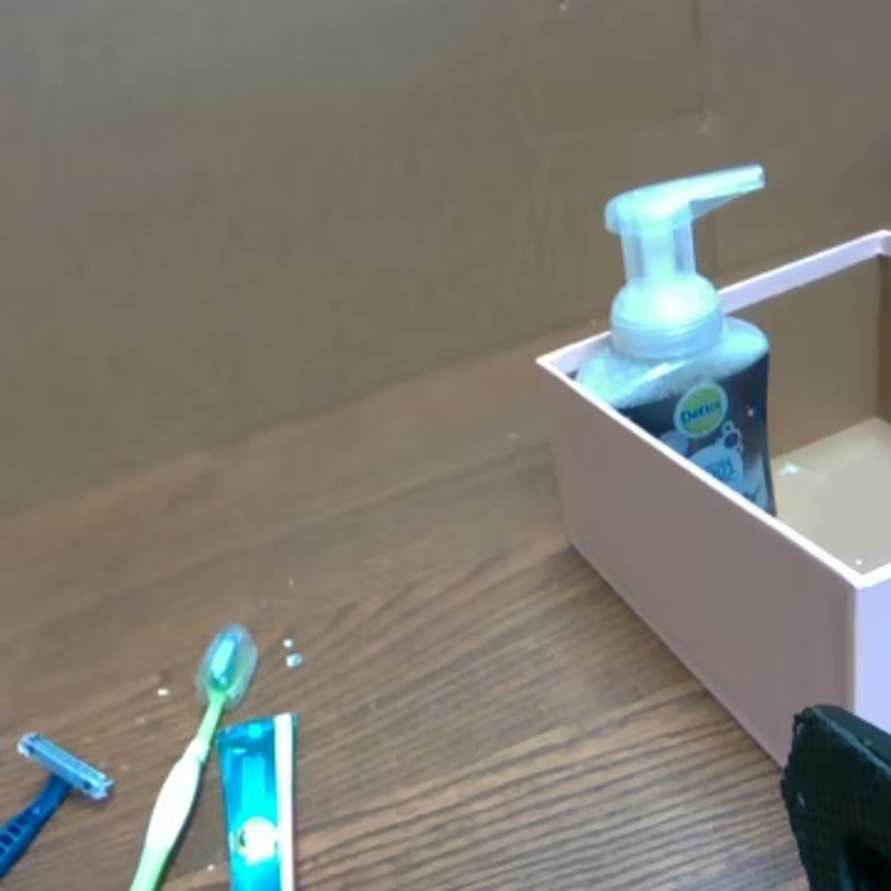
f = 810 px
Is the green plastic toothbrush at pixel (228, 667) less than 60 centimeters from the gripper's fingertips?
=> Yes
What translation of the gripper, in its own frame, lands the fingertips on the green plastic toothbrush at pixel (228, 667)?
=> Left by 8.0 centimeters; down by 18.6 centimeters; forward by 22.2 centimeters
